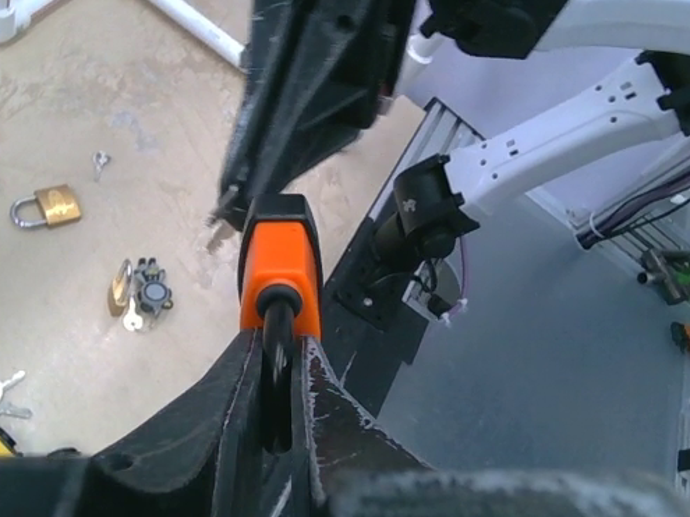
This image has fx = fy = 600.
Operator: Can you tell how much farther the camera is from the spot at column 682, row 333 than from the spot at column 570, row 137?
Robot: 38.1 centimeters.
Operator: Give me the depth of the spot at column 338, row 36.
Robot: 23.2 centimeters.
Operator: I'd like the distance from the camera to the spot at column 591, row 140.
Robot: 52.4 centimeters.
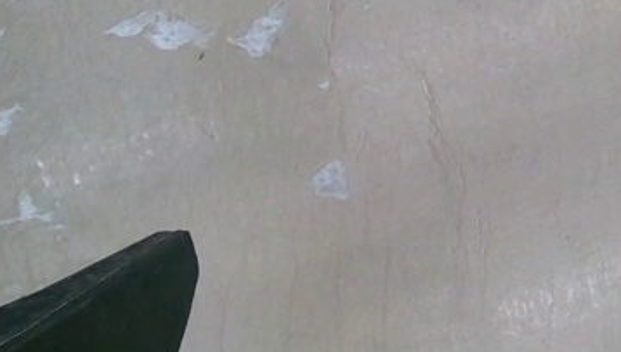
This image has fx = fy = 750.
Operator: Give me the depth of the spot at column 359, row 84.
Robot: 32.6 centimeters.
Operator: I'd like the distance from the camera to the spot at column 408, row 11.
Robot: 32.4 centimeters.
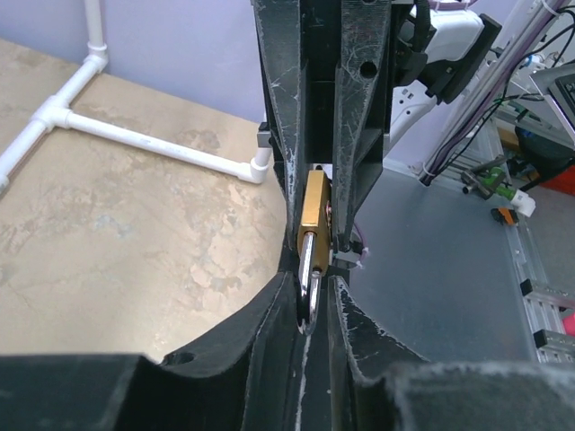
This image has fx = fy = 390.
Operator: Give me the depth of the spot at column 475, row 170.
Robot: 94.1 centimeters.
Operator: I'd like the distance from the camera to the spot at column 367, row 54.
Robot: 16.9 centimeters.
